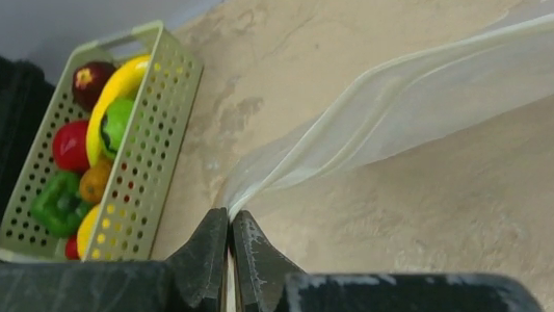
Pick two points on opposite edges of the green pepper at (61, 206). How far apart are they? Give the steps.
Actual size ≈ 5.9 cm
Edge pixels: (46, 227), (78, 185)
Apparent size = √((78 − 46)² + (227 − 185)²) = 53 px
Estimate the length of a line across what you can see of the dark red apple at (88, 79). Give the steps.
Actual size ≈ 6.4 cm
Edge pixels: (76, 102), (100, 61)
Apparent size = √((100 − 76)² + (102 − 61)²) = 48 px
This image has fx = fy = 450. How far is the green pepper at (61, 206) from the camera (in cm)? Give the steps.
Depth = focal length × actual size / apparent size = 450 × 5.9 / 53 = 50.1 cm
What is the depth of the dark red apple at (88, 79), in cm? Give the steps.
Depth = focal length × actual size / apparent size = 450 × 6.4 / 48 = 60.0 cm
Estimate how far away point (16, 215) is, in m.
0.568
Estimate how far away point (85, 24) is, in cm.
70.2
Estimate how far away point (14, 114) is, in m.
0.613
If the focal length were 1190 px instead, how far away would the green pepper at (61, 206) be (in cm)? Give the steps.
Depth = focal length × actual size / apparent size = 1190 × 5.9 / 53 = 132.5 cm
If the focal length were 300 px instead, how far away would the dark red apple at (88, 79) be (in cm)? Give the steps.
Depth = focal length × actual size / apparent size = 300 × 6.4 / 48 = 40.0 cm
